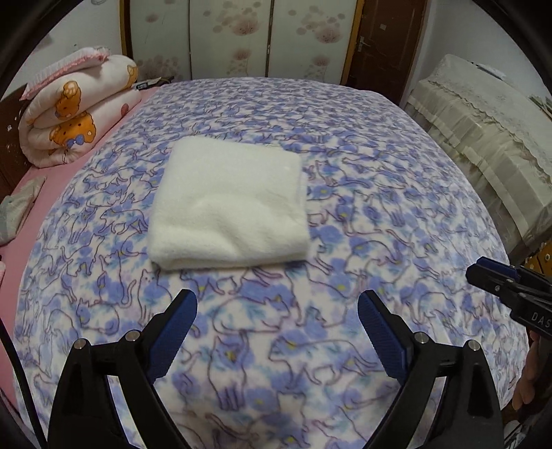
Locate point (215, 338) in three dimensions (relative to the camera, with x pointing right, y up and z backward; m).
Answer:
(-0.085, -0.150, -0.271)

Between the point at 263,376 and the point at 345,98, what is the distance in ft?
3.978

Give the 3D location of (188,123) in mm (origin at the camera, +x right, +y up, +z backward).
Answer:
(-309, 399, -644)

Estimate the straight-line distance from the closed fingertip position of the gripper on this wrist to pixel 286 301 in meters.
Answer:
0.191

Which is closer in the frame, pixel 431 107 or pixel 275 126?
pixel 275 126

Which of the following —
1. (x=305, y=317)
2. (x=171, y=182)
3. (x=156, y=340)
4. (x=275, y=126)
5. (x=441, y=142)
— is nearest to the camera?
(x=156, y=340)

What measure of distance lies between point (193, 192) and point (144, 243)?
14.0 centimetres

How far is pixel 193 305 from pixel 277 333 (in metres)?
0.200

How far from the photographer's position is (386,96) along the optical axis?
82.23 inches

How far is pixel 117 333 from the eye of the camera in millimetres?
245

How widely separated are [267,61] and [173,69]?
894 millimetres

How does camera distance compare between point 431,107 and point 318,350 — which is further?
point 431,107

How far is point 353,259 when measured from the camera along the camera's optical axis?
1.186 feet

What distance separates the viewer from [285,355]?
0.860ft

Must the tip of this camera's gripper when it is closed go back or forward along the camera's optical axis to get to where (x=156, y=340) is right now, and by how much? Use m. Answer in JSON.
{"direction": "back", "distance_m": 0.057}

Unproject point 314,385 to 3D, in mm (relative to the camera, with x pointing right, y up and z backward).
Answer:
(55, -209, -238)

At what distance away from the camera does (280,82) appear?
3.304 feet

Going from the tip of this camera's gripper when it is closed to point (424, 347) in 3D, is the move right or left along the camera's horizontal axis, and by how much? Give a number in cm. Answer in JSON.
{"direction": "right", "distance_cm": 6.3}

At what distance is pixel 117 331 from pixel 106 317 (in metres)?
0.034

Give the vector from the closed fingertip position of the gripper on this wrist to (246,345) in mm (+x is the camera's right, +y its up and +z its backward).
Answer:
(-40, -121, -138)

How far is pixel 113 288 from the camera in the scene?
28.8cm

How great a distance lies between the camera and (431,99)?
1.060 meters

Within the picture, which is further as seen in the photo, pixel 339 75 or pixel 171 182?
pixel 339 75

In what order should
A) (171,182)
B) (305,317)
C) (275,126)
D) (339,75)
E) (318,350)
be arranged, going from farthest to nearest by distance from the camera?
1. (339,75)
2. (275,126)
3. (171,182)
4. (305,317)
5. (318,350)

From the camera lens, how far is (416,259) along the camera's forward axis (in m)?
0.375

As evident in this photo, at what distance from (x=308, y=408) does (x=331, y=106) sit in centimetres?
103.4

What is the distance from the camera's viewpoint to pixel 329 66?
1446 mm
